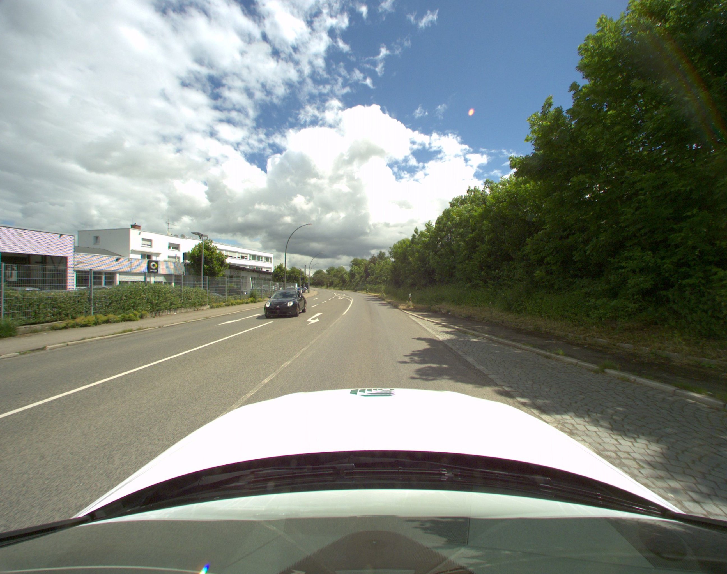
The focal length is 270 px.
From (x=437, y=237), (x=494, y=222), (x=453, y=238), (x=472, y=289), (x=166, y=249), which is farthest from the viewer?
(x=166, y=249)

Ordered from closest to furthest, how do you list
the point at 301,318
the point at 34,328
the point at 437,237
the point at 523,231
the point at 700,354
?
the point at 700,354, the point at 34,328, the point at 523,231, the point at 301,318, the point at 437,237

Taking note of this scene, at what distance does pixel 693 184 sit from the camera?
5.24m

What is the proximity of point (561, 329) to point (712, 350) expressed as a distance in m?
3.14

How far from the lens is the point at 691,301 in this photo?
578cm

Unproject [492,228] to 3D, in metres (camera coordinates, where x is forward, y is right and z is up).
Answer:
(14.53, 6.64, 2.99)

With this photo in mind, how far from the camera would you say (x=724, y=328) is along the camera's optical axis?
5.50 metres

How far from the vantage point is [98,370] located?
5230mm

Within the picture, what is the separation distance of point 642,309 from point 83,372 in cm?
1288

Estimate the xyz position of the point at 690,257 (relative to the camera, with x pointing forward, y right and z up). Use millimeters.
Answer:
(5802, 6867, 585)

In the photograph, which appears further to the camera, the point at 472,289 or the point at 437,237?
the point at 437,237

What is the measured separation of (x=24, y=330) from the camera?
27.5 feet

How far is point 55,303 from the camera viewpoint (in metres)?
9.37

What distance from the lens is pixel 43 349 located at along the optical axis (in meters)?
7.08

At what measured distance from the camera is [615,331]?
679cm

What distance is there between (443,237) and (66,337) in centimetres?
2194

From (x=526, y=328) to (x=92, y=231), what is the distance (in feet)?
212

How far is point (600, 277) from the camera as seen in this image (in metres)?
8.48

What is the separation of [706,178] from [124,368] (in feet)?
38.3

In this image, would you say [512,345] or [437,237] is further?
[437,237]

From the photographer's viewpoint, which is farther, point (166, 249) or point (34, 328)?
point (166, 249)

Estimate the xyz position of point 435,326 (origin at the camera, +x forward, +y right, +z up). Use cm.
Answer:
(1048, 256, -156)

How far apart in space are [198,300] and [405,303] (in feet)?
48.2
